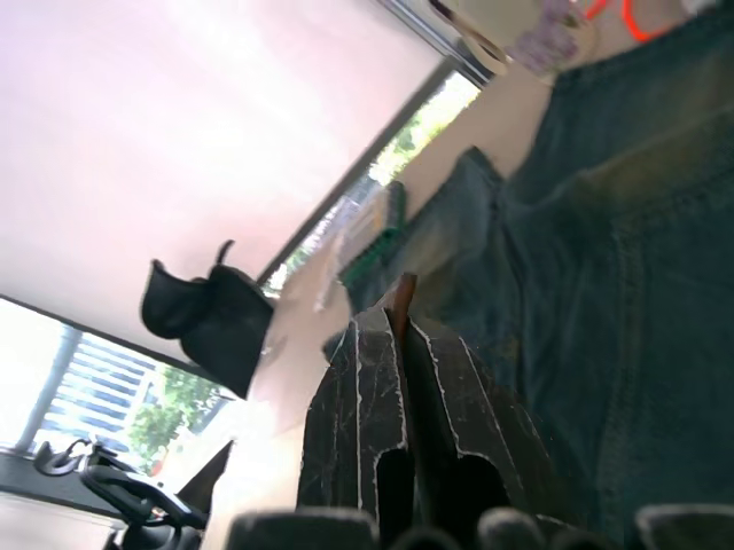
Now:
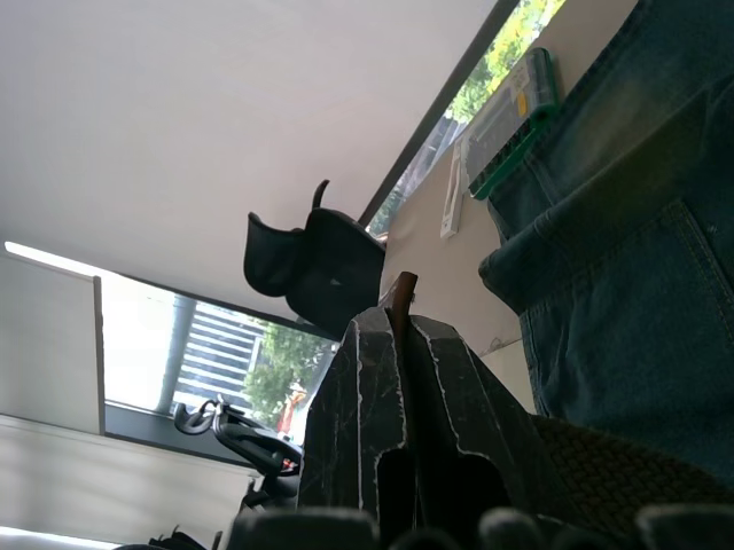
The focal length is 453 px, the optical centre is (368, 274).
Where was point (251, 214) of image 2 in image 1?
[156, 261]
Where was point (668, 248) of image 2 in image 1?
hidden
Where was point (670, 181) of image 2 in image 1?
[435, 307]
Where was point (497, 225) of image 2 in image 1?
[349, 310]
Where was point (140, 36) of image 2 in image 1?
[73, 90]
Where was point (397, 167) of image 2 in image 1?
[297, 237]
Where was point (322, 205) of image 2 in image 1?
[224, 262]
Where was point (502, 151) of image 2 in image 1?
[362, 253]
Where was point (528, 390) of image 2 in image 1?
hidden
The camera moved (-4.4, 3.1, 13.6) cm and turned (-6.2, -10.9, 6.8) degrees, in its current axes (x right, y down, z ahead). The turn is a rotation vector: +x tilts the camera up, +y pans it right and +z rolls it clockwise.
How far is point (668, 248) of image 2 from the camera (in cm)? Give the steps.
In image 1: hidden, so can't triangulate
Depth ≈ 27.8 cm
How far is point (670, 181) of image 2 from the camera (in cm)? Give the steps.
In image 1: (435, 307)
Lens distortion: small
Corrected for the turn = (435, 307) rotated by (6.2, 10.9, -6.8) degrees = (527, 244)
Parallax in x = 527 - 670 = -143 px
Pixels from centre = 527 - 368 = 159 px
Depth = (focal length × move right - pixels from centre × move ahead) / parallax = (453 × (-4.4) - 159 × 13.6) / (-143) = (-1993.2 - 2162.4) / (-143) = -4155.6 / (-143) = 29.1 cm
